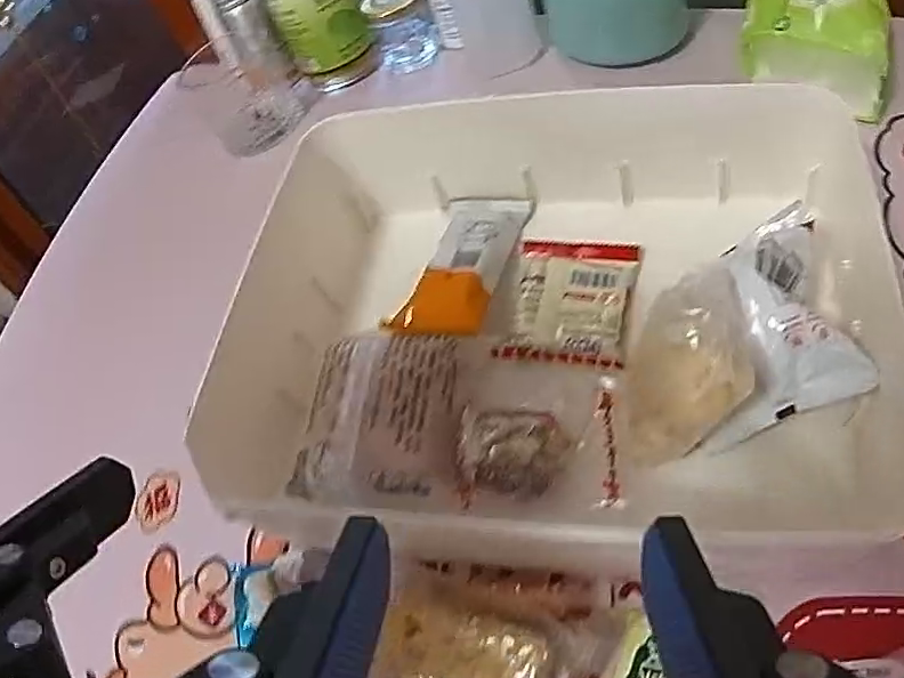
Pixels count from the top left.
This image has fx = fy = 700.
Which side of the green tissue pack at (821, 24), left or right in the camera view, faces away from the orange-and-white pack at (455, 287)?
right
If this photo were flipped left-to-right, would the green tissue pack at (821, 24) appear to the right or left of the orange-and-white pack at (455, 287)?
left
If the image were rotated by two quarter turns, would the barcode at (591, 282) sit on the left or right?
left
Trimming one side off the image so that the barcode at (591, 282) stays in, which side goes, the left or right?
left
